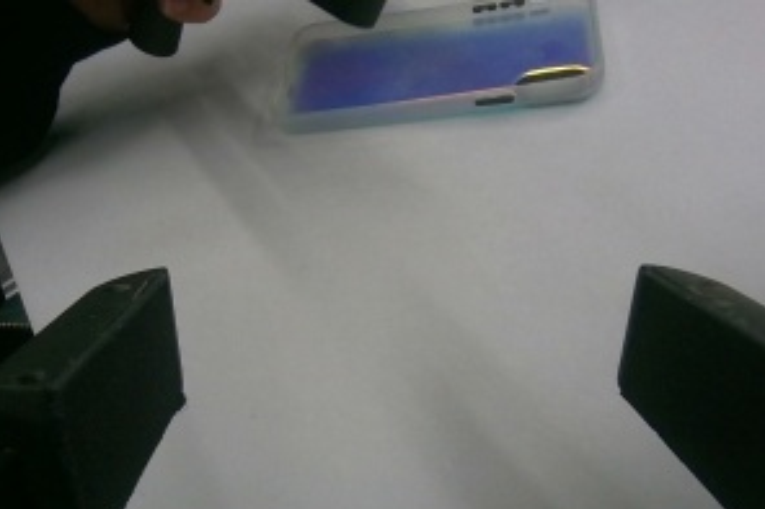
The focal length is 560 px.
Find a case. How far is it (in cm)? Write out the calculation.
Location: (445, 63)
Opposite edges: (287, 73), (600, 43)
Apparent size = sqrt((600 - 287)**2 + (73 - 43)**2) = 314 px
Physical size ~ 15.1 cm
Distance from the camera = focal length * physical size / apparent size = 560 * 15.1 / 314 = 26.9 cm
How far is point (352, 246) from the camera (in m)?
0.216
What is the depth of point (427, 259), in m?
0.203
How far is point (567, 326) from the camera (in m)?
0.175
